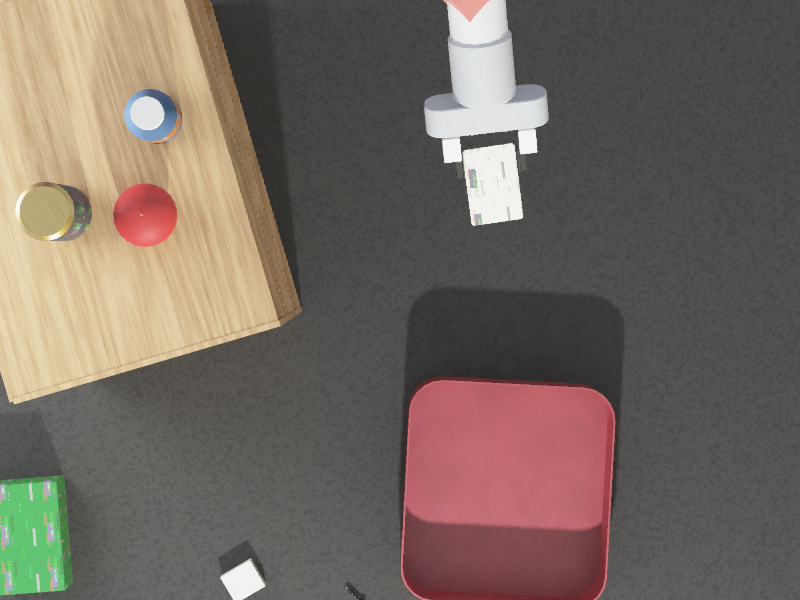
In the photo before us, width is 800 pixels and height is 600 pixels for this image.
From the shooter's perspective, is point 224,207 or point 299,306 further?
point 299,306

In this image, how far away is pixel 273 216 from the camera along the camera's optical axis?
280.2 cm

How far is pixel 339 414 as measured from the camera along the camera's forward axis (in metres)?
2.813

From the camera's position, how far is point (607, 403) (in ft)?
9.027

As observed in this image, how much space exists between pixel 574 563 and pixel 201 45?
794 millimetres

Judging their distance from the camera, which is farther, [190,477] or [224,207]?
[190,477]

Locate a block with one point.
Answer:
(243, 580)

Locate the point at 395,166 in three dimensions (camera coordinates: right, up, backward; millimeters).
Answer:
(-5, 157, -2807)

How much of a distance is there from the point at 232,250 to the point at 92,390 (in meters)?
0.591

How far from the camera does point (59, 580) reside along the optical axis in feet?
9.028

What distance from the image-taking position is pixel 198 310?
2281 millimetres

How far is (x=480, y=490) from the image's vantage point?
9.227ft

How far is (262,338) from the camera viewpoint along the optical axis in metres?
2.811

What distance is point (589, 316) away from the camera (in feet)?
9.222

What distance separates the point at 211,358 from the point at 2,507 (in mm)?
298

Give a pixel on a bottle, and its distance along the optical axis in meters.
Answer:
(153,116), 2.177 meters

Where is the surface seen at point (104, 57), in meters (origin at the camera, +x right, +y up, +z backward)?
(-0.282, 0.232, -2.275)

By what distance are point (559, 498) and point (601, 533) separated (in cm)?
6.4

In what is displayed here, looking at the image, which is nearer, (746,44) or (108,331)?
(108,331)
